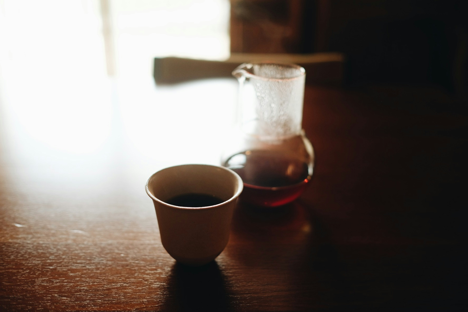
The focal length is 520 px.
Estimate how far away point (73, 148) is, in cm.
67.1
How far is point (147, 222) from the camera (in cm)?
50.7
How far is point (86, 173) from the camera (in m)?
0.602
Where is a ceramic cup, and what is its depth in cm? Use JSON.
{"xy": [195, 221], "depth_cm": 40.9}
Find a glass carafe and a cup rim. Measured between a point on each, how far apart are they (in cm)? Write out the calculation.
Glass carafe: at (270, 134), depth ≈ 52.9 cm
Cup rim: at (198, 207), depth ≈ 40.1 cm
Offset in the image plane ≈ 8.9 cm
Depth offset = 52.9 − 40.1 = 12.8 cm
Distance = √(offset in the image plane² + depth offset²) = √(8.9² + 12.8²) = 15.6 cm
